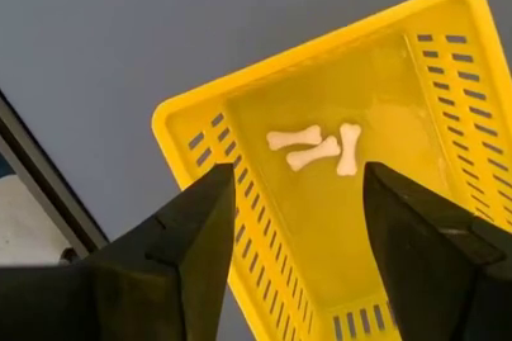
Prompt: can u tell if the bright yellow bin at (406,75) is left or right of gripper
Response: right

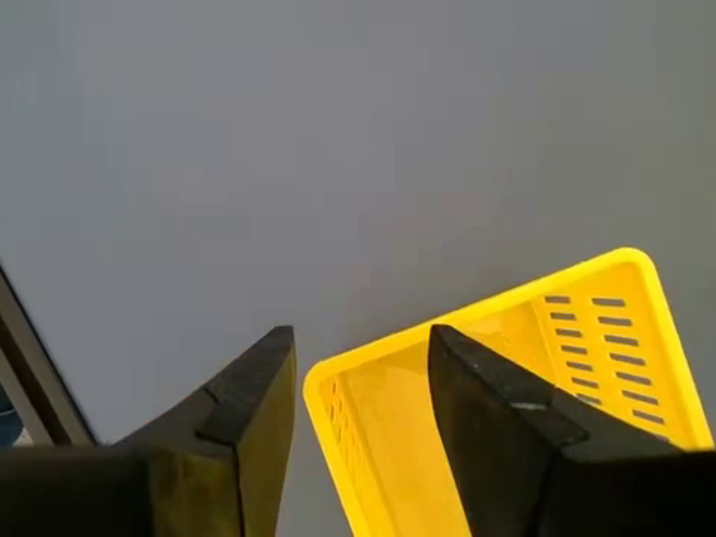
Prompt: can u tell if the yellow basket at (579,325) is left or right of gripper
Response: right

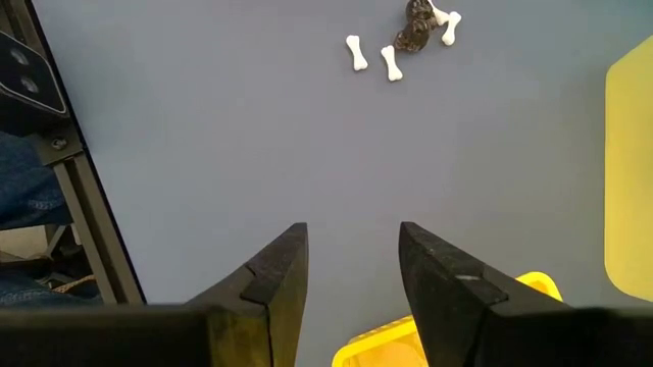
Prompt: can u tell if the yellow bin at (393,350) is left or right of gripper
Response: right

